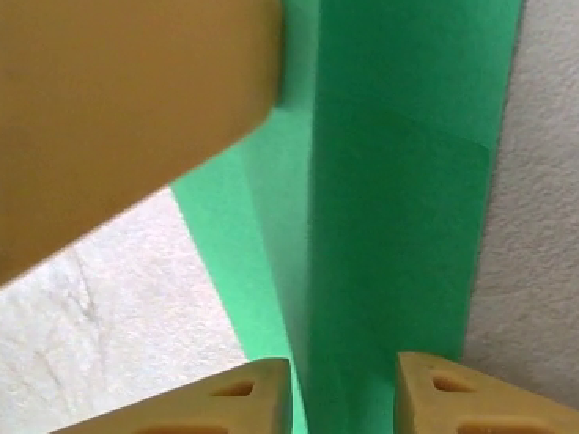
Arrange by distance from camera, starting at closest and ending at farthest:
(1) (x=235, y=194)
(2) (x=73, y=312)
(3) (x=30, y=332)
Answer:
(1) (x=235, y=194) → (2) (x=73, y=312) → (3) (x=30, y=332)

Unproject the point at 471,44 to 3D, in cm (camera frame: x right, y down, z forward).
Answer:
(2.4, -2.3, 7.8)

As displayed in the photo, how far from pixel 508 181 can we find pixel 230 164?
0.188 ft

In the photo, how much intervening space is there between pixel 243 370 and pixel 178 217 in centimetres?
5.9

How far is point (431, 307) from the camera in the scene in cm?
9.3

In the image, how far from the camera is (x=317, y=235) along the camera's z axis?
0.104 m

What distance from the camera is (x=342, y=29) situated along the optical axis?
0.300 feet

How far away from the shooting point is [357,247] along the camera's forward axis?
9.8cm

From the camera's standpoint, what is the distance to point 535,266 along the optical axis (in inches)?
3.17

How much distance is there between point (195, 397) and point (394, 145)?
0.043 metres

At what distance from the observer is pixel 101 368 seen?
0.185 m

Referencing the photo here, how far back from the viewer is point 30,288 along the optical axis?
21.3 centimetres

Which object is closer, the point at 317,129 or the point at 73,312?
the point at 317,129

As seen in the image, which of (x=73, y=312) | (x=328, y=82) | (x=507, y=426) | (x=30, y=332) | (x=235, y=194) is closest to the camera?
(x=507, y=426)

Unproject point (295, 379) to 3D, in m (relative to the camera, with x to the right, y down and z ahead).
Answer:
(0.001, 0.030, 0.118)

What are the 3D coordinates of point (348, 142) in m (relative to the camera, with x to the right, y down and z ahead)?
(0.009, -0.012, 0.095)

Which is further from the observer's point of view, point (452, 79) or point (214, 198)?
point (214, 198)

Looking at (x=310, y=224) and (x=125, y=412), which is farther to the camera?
(x=310, y=224)

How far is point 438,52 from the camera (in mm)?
82

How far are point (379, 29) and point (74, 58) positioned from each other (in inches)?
2.04

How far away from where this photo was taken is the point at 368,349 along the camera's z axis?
4.01 inches

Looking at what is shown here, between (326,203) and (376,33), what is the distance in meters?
0.028

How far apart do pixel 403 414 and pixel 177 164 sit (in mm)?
46
